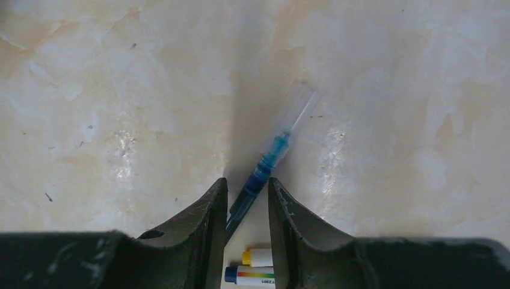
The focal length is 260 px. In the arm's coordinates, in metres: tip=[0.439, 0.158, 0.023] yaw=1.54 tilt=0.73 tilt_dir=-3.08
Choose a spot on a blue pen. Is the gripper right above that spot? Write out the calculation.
Blue pen: pixel (273, 153)
Going straight down, the gripper lands at: (248, 181)
Gap right in the image ≈ 0.015 m
Gap up in the image ≈ 0.016 m
Image right, in the arm's axes = (cos(yaw), sin(yaw)) = (cos(1.54), sin(1.54)) = (0.031, 1.000)
Image up, in the arm's axes = (-sin(yaw), cos(yaw)) = (-1.000, 0.031)
Move = gap right · image right + gap up · image up = 0.015 · (0.031, 1.000) + 0.016 · (-1.000, 0.031) = (-0.016, 0.015) m
New position = tip + move = (0.439, 0.158) + (-0.016, 0.015) = (0.423, 0.173) m
Length of the move = √((-0.016)² + 0.015²) = 0.022 m
Lined up (within 0.02 m)? 0.022 ≥ 0.02, so no
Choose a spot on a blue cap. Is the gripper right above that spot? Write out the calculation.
Blue cap: pixel (230, 275)
Going straight down, the gripper lands at: (248, 181)
Gap right in the image ≈ -0.010 m
Gap up in the image ≈ -0.057 m
Image right, in the arm's axes = (cos(yaw), sin(yaw)) = (cos(1.54), sin(1.54)) = (0.031, 1.000)
Image up, in the arm's axes = (-sin(yaw), cos(yaw)) = (-1.000, 0.031)
Move = gap right · image right + gap up · image up = -0.010 · (0.031, 1.000) + (-0.057) · (-1.000, 0.031) = (0.057, -0.012) m
New position = tip + move = (0.439, 0.158) + (0.057, -0.012) = (0.496, 0.146) m
Length of the move = √(0.057² + (-0.012)²) = 0.058 m
Lined up (within 0.02 m)? 0.058 ≥ 0.02, so no
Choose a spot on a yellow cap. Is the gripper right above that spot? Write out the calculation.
Yellow cap: pixel (247, 257)
Going straight down, the gripper lands at: (248, 181)
Gap right in the image ≈ -0.001 m
Gap up in the image ≈ -0.045 m
Image right, in the arm's axes = (cos(yaw), sin(yaw)) = (cos(1.54), sin(1.54)) = (0.031, 1.000)
Image up, in the arm's axes = (-sin(yaw), cos(yaw)) = (-1.000, 0.031)
Move = gap right · image right + gap up · image up = -0.001 · (0.031, 1.000) + (-0.045) · (-1.000, 0.031) = (0.045, -0.002) m
New position = tip + move = (0.439, 0.158) + (0.045, -0.002) = (0.484, 0.156) m
Length of the move = √(0.045² + (-0.002)²) = 0.045 m
Lined up (within 0.02 m)? 0.045 ≥ 0.02, so no
